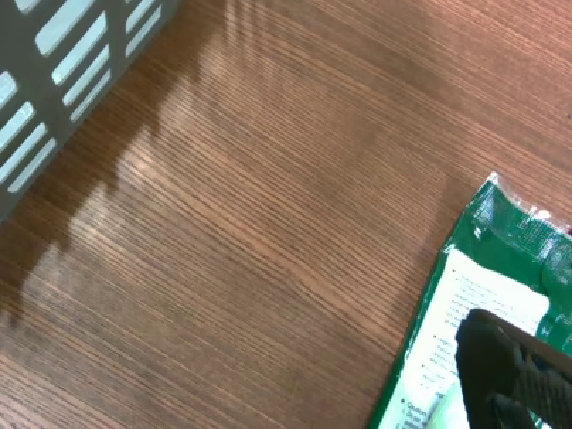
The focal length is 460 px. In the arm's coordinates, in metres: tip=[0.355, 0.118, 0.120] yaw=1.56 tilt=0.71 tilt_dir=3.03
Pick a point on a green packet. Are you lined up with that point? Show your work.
Green packet: at (520, 266)
Spot straight below the gripper: (199, 311)
Offset right in the image ~ 0.163 m
Offset up in the image ~ 0.023 m
Image right, in the arm's axes = (cos(yaw), sin(yaw)) = (cos(1.56), sin(1.56)) = (0.011, 1.000)
Image up, in the arm's axes = (-sin(yaw), cos(yaw)) = (-1.000, 0.011)
Move = offset right * image right + offset up * image up = 0.163 * (0.011, 1.000) + 0.023 * (-1.000, 0.011) = (-0.021, 0.163) m
New position = tip + move = (0.355, 0.118) + (-0.021, 0.163) = (0.334, 0.281) m
Distance to move = sqrt((-0.021)**2 + 0.163**2) = 0.164 m
Lined up (within 0.02 m)? 0.164 >= 0.02, so no
